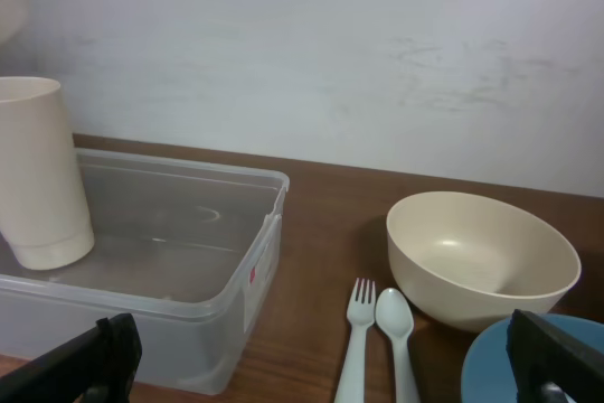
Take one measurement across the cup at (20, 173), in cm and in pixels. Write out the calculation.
Real size ≈ 18.1 cm
Edge pixels: (0, 78), (42, 269)
Size in the image = √((42 - 0)² + (269 - 78)²) = 196 px
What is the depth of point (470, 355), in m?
0.214
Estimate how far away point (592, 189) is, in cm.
57.1
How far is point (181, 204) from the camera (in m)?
0.384
